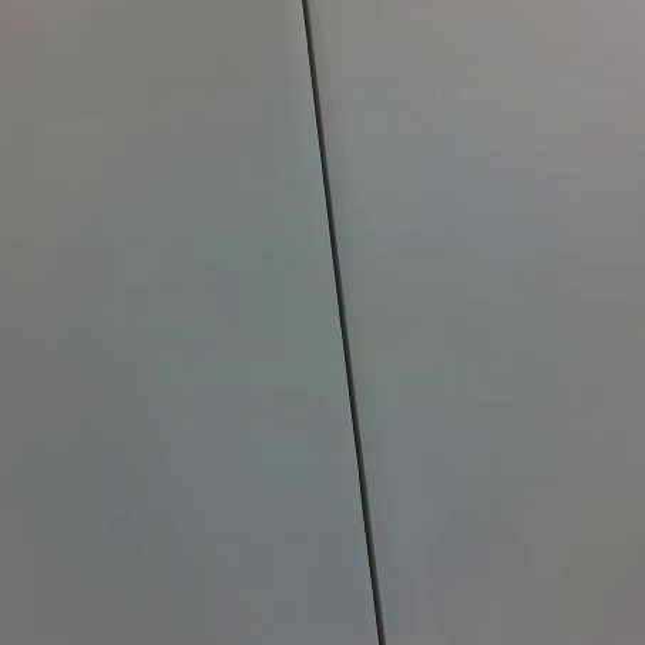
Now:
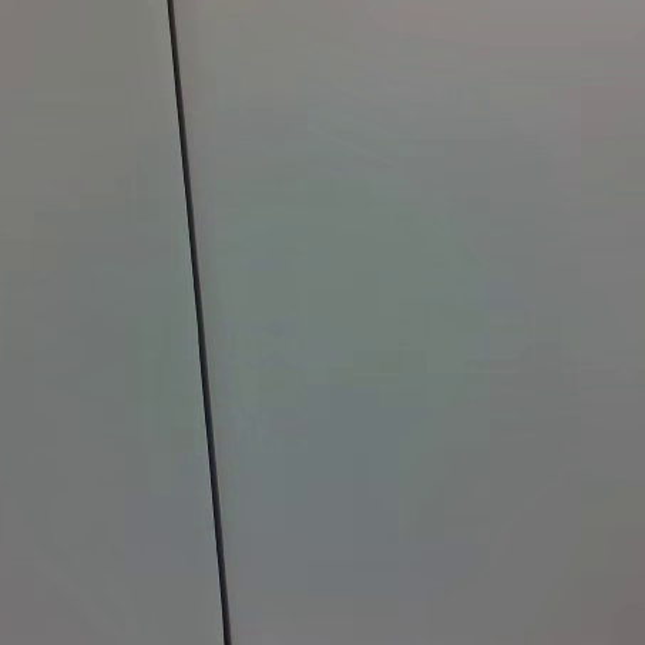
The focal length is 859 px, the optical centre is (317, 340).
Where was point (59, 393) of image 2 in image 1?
[232, 538]
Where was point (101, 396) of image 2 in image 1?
[271, 540]
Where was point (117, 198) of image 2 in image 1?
[282, 346]
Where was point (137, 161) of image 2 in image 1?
[300, 311]
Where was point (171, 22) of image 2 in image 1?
[328, 180]
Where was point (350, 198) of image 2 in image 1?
[506, 337]
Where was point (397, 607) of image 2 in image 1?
out of view
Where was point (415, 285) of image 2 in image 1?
[577, 422]
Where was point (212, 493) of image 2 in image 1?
[381, 640]
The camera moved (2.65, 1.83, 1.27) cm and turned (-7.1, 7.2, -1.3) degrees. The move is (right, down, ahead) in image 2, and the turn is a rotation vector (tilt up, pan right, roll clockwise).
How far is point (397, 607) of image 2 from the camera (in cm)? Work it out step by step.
Match in image 1: out of view, so can't triangulate
Depth by eye ≈ 43.6 cm
